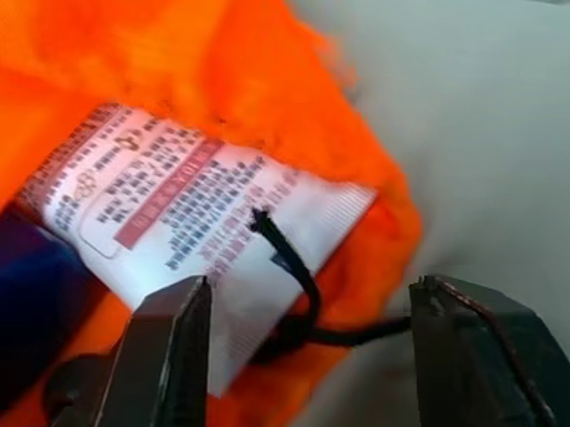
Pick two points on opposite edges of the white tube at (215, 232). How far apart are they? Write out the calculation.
Real span ≈ 5.5 cm
Endpoints: (81, 128), (297, 296)
Apparent span = sqrt((297 - 81)^2 + (296 - 128)^2) = 274 px
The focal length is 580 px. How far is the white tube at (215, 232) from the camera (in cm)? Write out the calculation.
Distance from the camera = focal length * real span / apparent span = 580 * 5.5 / 274 = 11.6 cm
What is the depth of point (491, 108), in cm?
12.9
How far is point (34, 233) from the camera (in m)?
0.11
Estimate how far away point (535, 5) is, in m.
0.14
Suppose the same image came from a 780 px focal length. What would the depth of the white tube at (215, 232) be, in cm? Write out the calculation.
Distance from the camera = focal length * real span / apparent span = 780 * 5.5 / 274 = 15.7 cm
